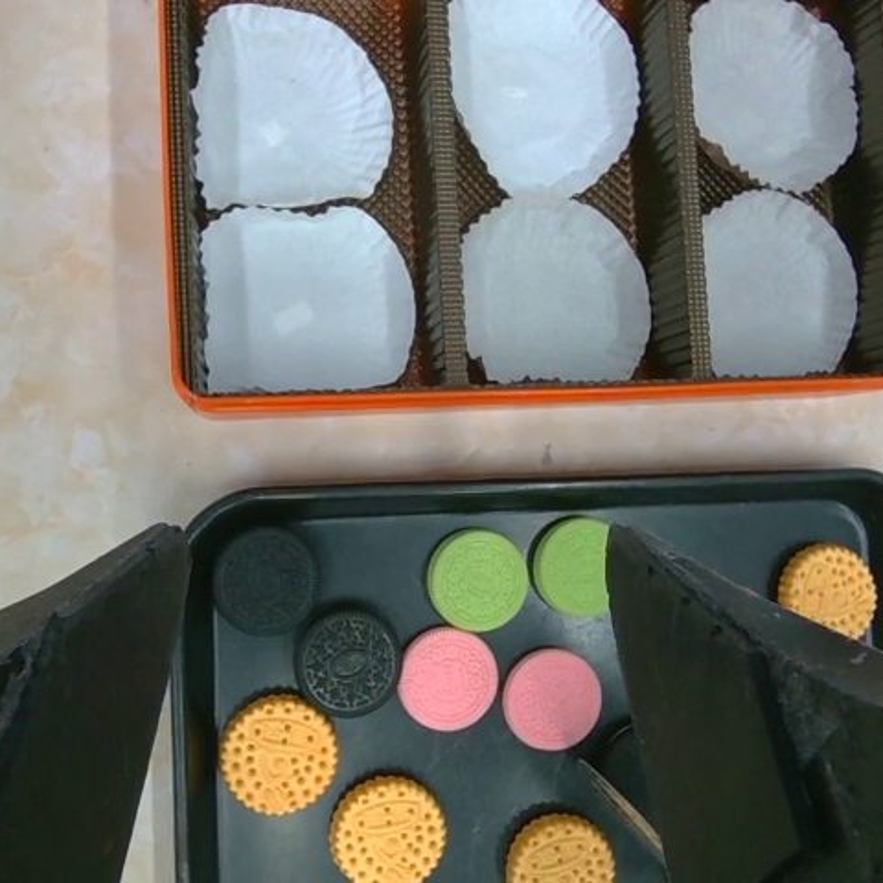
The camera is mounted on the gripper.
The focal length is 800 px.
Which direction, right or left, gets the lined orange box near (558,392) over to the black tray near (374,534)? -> Left.
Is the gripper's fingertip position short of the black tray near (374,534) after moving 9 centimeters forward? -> Yes.
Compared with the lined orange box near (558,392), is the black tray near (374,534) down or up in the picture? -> Down.
